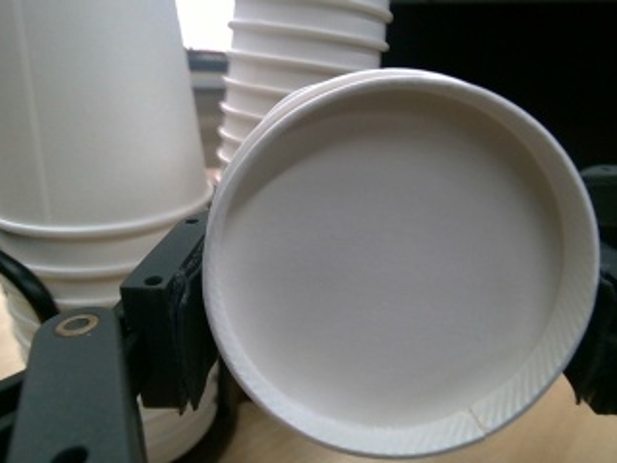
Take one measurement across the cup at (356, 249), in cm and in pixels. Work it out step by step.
True size ≈ 6.9 cm
Opposite edges: (215, 202), (584, 326)
Apparent size = √((584 − 215)² + (326 − 202)²) = 389 px
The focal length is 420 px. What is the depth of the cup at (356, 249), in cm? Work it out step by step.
Depth = focal length × true size / apparent size = 420 × 6.9 / 389 = 7.4 cm
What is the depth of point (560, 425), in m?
0.264
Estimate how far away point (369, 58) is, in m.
0.211
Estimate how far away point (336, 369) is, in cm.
8.0
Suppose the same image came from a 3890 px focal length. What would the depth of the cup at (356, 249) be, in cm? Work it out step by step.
Depth = focal length × true size / apparent size = 3890 × 6.9 / 389 = 69.0 cm
